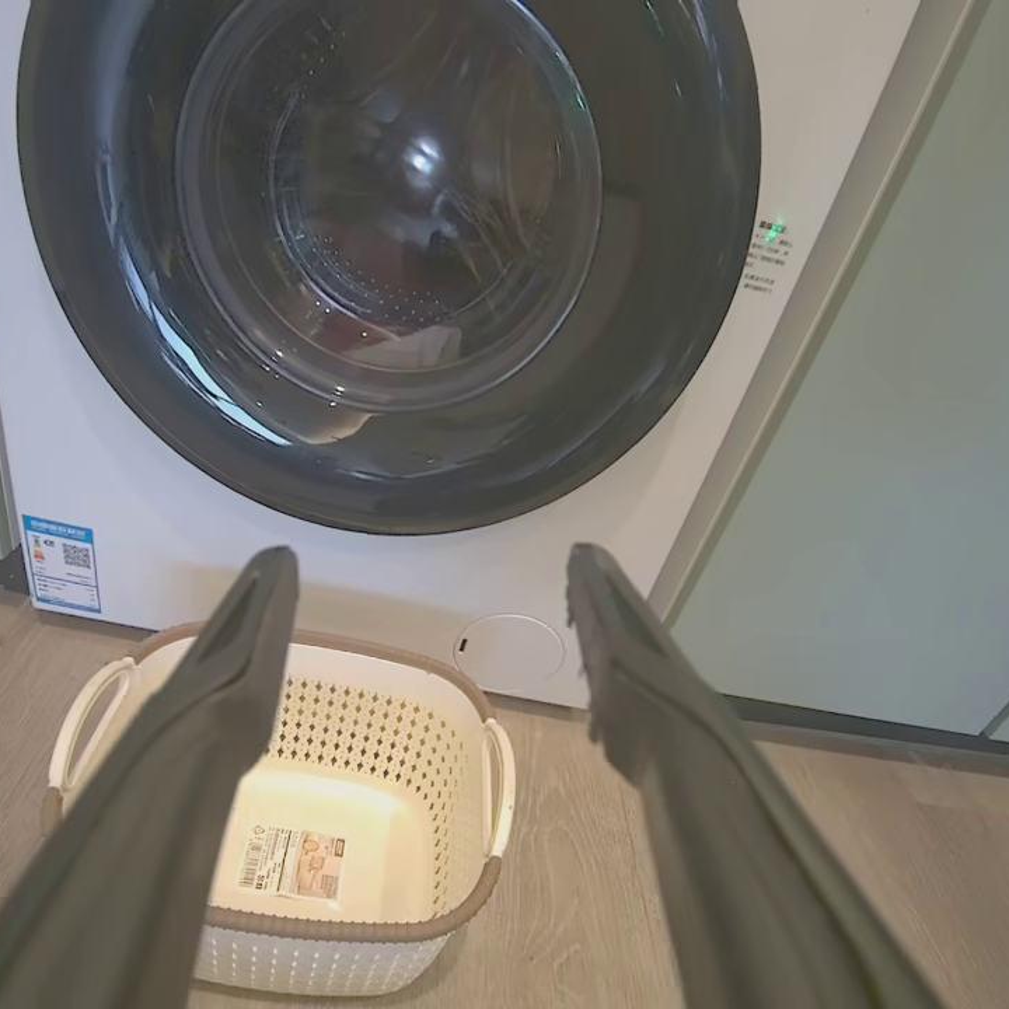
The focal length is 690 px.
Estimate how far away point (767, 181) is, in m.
0.463
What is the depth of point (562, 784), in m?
0.700
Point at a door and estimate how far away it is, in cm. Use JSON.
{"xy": [666, 279], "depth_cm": 47.7}
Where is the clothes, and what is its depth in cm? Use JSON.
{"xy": [401, 345], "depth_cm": 55.5}
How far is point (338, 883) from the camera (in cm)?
56.2
